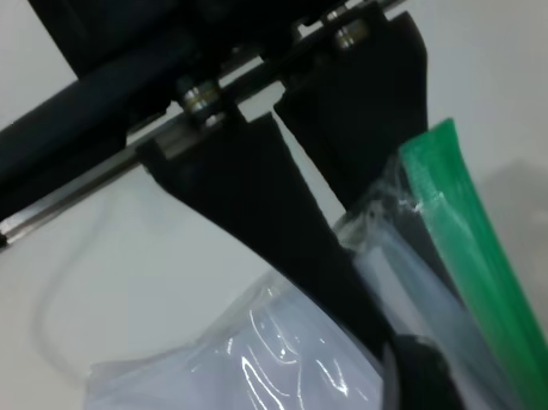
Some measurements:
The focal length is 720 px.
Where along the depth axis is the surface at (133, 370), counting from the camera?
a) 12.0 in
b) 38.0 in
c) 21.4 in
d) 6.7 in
a) 12.0 in
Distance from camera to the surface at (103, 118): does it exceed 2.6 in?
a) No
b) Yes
b) Yes
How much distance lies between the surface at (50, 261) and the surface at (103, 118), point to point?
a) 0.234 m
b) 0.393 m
a) 0.234 m
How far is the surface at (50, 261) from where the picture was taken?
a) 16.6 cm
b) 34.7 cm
b) 34.7 cm
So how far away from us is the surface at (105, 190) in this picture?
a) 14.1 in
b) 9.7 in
a) 14.1 in
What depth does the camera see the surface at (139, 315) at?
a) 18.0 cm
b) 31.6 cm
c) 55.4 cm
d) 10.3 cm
b) 31.6 cm
